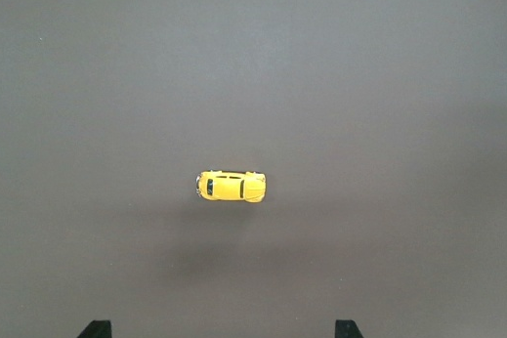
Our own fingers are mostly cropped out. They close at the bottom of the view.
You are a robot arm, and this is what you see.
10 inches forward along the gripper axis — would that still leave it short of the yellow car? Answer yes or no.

Yes

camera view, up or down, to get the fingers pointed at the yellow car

Up

